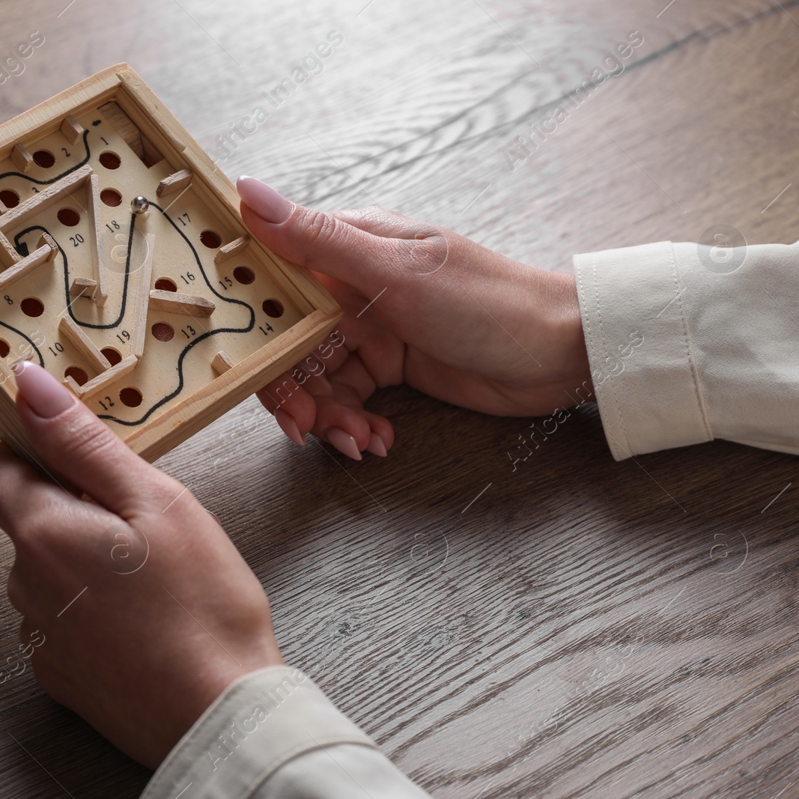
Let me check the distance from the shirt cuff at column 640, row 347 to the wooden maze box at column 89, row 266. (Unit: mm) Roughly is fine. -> 195 mm
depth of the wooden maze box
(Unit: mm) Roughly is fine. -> 409 mm
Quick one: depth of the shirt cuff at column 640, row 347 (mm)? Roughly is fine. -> 448 mm
